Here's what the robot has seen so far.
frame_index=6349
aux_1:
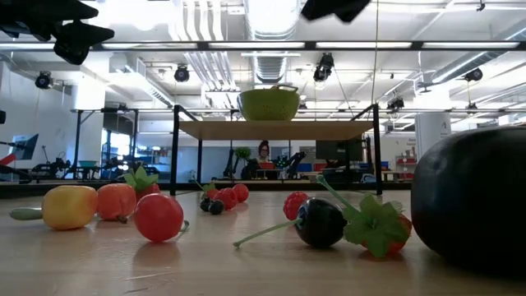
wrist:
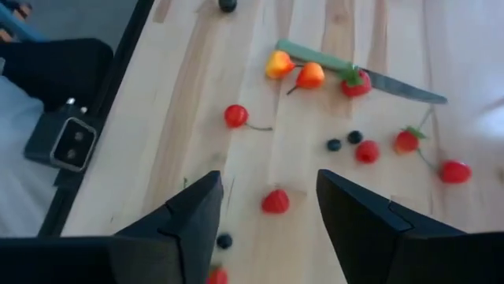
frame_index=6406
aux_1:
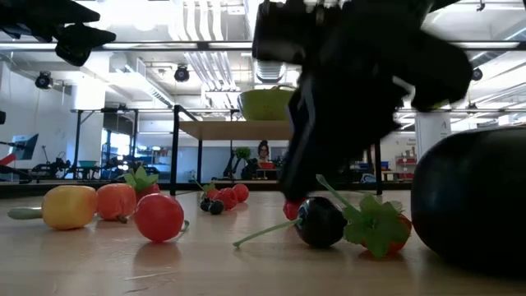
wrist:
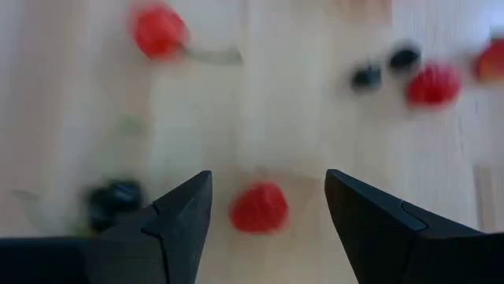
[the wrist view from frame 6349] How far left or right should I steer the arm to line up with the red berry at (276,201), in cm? Compared with the fingertips, the red berry at (276,201) sits off to the side by 1.4cm to the right.
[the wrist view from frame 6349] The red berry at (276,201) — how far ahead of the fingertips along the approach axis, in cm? Looking down the gripper's axis, the fingertips are behind the red berry at (276,201) by 11.7cm.
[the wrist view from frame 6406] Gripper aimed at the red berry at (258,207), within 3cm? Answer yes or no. Yes
